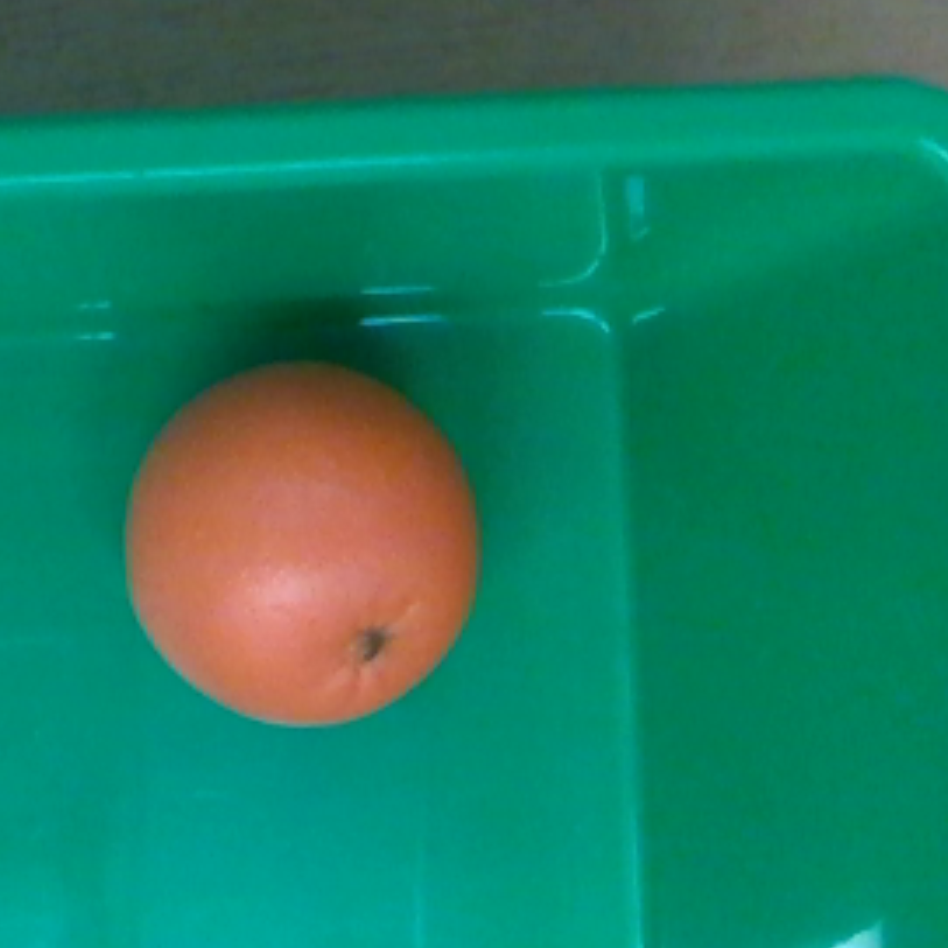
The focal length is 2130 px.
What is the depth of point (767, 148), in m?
0.341
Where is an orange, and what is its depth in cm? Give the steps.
Location: (306, 529)
Edge pixels: (302, 365), (302, 722)
Apparent size = 722 − 365 = 357 px
Actual size ≈ 7.0 cm
Depth = focal length × actual size / apparent size = 2130 × 7.0 / 357 = 41.8 cm
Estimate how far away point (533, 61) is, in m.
0.466
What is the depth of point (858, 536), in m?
0.384
